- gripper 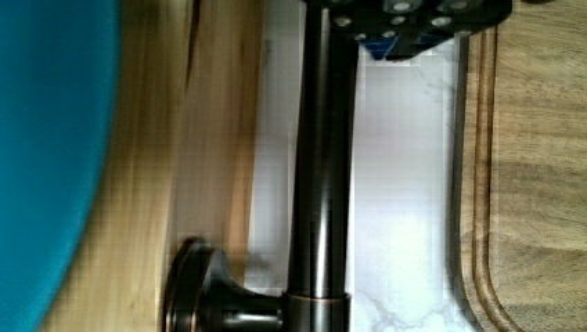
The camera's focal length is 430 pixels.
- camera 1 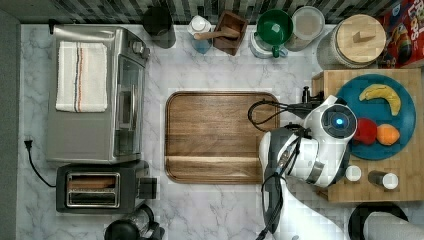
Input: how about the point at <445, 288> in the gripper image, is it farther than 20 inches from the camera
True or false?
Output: false
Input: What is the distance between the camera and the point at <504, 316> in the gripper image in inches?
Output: 8.7 inches
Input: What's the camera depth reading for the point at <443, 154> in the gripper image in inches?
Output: 9.1 inches
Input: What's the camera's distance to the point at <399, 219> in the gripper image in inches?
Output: 8.9 inches
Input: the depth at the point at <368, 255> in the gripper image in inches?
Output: 8.8 inches
